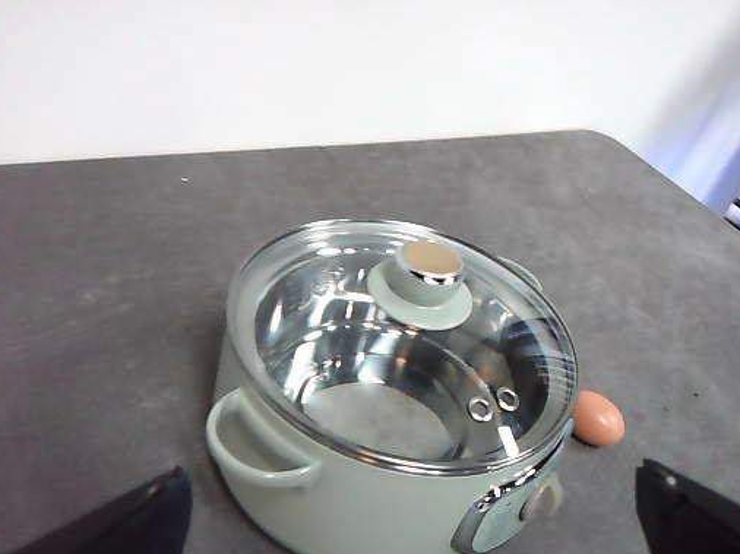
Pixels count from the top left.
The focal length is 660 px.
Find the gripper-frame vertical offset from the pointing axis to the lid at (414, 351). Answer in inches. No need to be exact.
5 in down

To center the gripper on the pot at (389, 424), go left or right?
left

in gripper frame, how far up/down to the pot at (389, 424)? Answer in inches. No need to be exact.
7 in down

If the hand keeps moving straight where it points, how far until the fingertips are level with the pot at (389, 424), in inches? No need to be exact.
15 in

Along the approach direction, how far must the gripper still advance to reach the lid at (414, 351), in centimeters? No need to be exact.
41 cm

